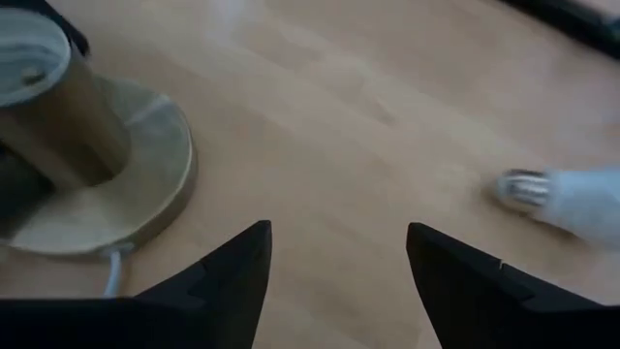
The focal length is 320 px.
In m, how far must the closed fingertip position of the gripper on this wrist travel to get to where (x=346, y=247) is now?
0.07

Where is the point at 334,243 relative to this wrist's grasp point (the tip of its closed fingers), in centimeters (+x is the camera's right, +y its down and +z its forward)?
(0.1, 1.8, 6.3)

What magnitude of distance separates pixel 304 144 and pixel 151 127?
0.09m

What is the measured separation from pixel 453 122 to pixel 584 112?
0.12 meters

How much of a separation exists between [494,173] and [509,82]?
92mm

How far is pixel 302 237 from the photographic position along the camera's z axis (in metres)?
0.17

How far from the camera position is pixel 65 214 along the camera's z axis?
0.472ft

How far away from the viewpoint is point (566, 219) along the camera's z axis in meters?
0.18

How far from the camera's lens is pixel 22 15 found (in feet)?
0.37

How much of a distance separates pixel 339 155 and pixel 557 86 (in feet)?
0.68

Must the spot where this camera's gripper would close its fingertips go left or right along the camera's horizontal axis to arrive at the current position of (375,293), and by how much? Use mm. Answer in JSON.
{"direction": "right", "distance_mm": 22}

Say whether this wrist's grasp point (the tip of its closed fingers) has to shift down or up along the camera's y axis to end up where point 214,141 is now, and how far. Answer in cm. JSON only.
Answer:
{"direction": "up", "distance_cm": 3.9}

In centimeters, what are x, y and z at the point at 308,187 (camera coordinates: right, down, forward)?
(-0.3, 0.7, 18.4)

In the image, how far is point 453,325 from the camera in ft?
0.26

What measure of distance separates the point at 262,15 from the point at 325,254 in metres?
0.19

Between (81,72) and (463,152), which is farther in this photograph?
(463,152)

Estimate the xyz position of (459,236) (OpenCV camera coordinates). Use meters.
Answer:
(0.087, 0.036, 0.186)

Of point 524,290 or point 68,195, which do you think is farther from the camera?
point 68,195

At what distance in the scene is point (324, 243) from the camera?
0.17 metres

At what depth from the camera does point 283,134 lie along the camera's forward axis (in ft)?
0.65

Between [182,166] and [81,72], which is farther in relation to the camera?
[182,166]

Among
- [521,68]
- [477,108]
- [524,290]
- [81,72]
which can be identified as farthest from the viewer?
[521,68]

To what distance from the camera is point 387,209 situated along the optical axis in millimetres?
186

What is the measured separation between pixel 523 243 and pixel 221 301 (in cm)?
19.5

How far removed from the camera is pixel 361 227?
0.587 ft

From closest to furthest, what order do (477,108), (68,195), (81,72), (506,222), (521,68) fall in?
(81,72)
(68,195)
(506,222)
(477,108)
(521,68)

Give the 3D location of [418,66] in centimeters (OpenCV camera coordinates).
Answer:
(8.2, -8.5, 24.5)
